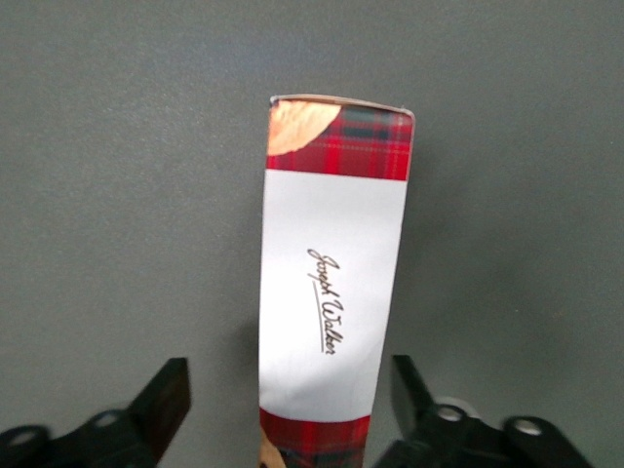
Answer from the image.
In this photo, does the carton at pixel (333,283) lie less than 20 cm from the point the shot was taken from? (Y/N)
Y
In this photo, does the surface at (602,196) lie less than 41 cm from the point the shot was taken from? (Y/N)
Y
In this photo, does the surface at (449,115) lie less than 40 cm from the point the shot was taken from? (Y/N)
Y
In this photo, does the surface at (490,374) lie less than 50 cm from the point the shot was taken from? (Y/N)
Y
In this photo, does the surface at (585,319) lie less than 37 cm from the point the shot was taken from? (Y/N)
Y
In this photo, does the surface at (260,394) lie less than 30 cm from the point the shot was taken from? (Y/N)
Y
